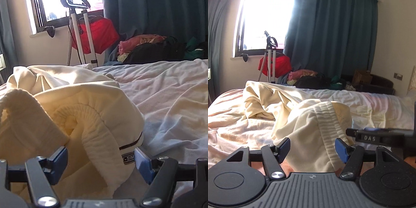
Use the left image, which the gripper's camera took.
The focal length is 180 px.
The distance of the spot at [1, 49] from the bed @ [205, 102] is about 77.4 inches.
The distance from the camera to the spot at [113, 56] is 58.3 inches.
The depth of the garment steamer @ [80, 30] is 45.7 inches.
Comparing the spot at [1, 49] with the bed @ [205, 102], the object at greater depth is the spot at [1, 49].
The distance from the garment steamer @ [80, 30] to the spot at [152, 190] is 48.8 inches.
